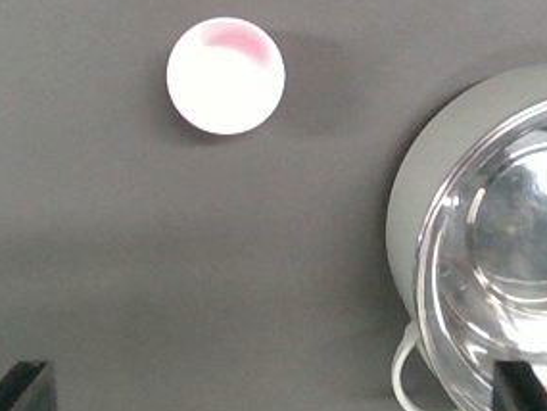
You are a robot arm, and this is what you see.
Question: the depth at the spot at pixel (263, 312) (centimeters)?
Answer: around 62.1 cm

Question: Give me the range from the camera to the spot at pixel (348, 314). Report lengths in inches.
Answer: around 24.5 in

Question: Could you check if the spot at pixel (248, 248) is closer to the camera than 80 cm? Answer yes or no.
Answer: yes

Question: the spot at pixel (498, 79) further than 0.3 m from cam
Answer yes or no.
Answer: yes

